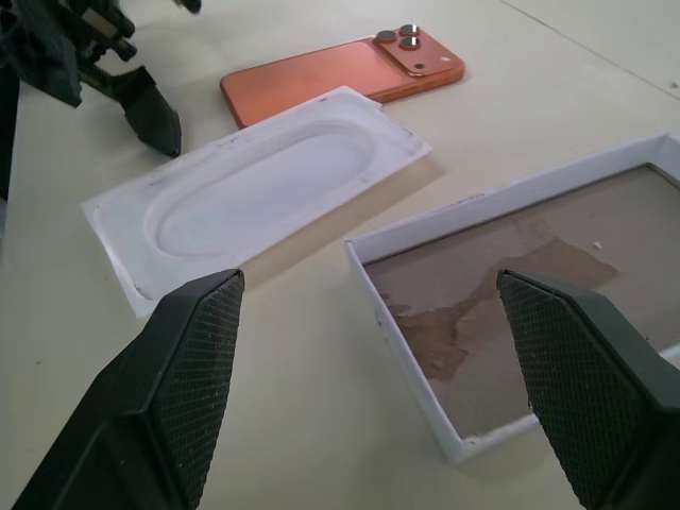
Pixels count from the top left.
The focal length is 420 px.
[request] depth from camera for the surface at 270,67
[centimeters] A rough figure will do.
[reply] 31
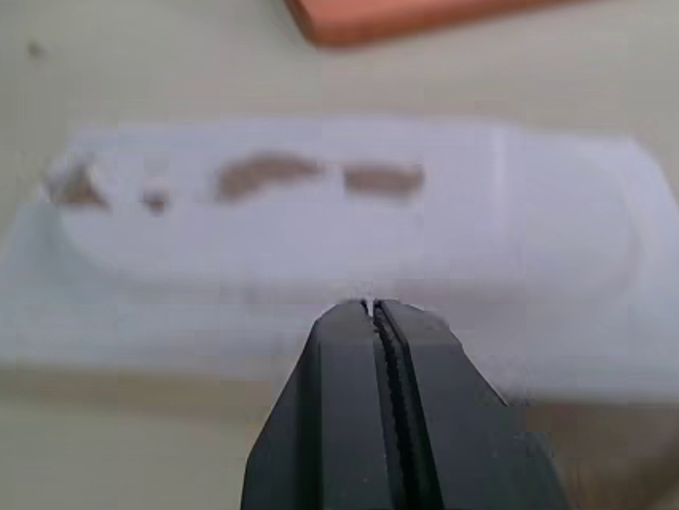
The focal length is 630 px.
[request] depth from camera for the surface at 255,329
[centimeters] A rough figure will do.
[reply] 12
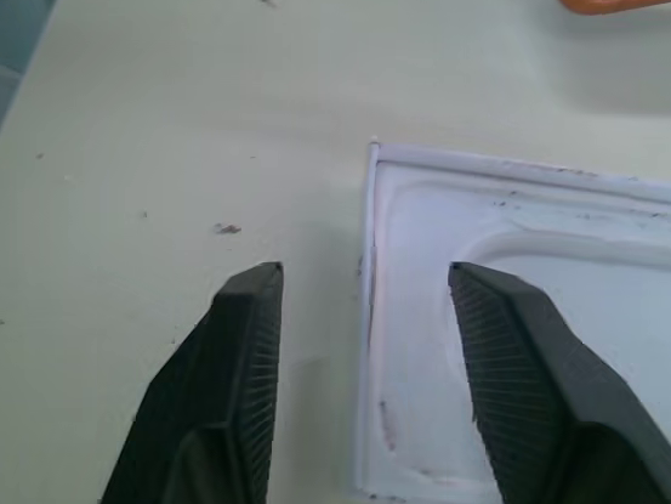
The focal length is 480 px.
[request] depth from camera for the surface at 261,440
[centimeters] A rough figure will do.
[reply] 7
